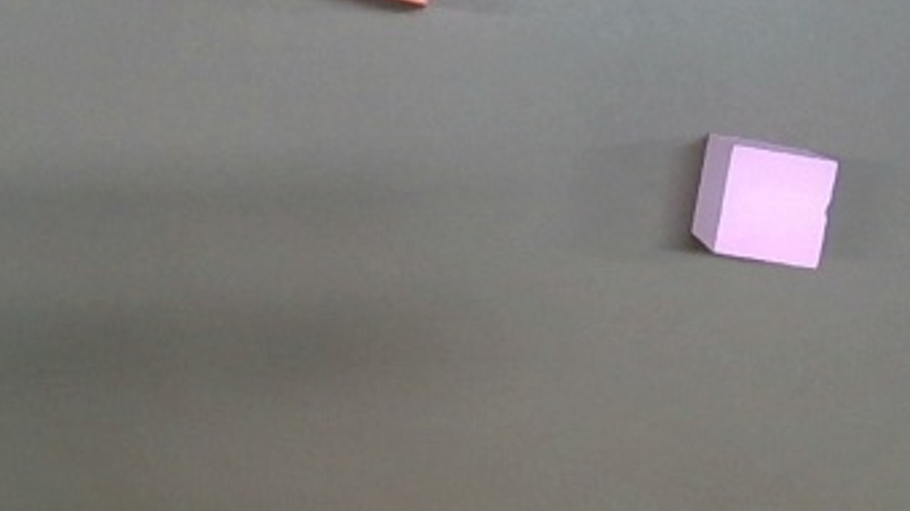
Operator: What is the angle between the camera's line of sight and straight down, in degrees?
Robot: 12
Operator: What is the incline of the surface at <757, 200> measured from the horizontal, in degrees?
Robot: 1
